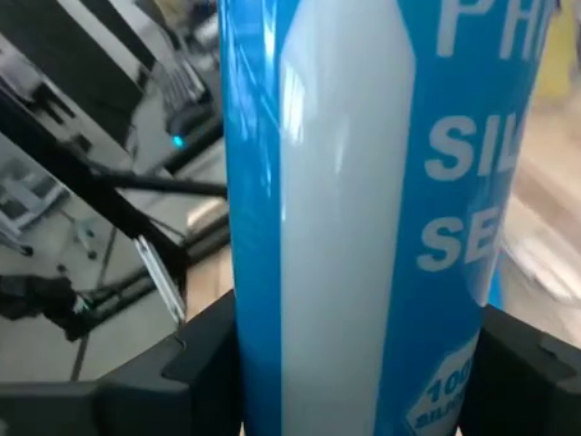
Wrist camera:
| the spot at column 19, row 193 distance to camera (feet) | 9.8 |
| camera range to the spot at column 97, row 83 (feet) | 13.3 |
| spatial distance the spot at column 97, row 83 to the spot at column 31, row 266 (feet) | 6.0 |
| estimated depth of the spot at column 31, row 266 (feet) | 12.2 |
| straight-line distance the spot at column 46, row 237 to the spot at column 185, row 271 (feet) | 12.1 |
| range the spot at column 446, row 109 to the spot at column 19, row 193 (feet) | 11.6 |
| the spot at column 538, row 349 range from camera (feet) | 0.2 |
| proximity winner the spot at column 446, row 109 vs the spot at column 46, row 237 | spot at column 446, row 109 |
